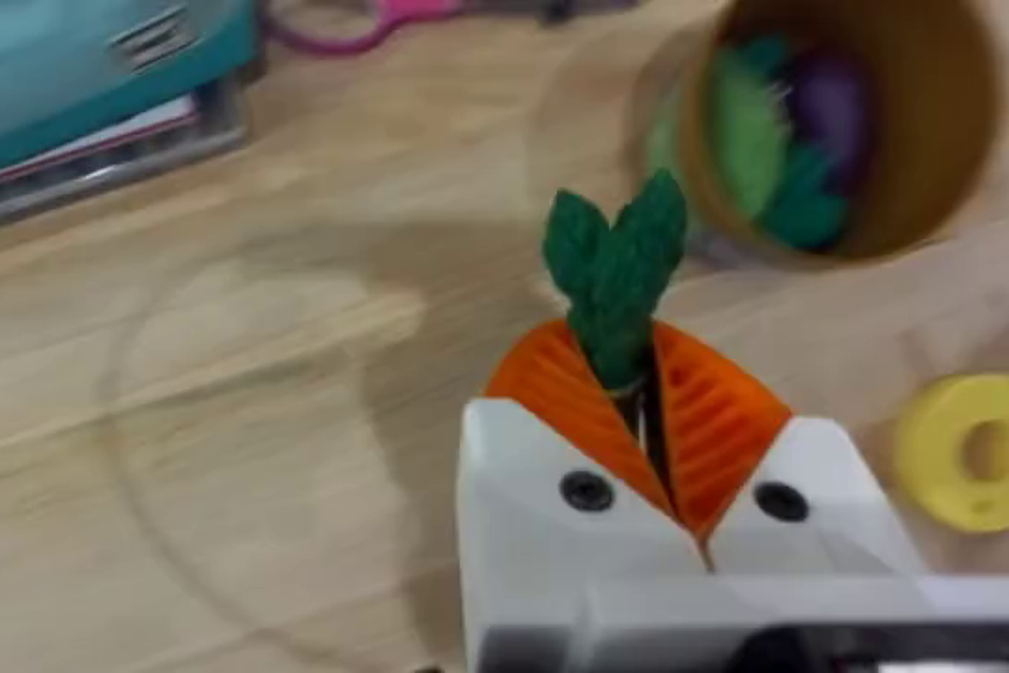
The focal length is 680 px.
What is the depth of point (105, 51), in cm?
32.5
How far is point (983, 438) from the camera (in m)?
0.394
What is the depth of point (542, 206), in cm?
41.0
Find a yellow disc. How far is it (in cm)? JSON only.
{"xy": [987, 402], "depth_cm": 39.5}
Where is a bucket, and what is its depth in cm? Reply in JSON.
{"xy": [916, 40], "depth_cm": 32.5}
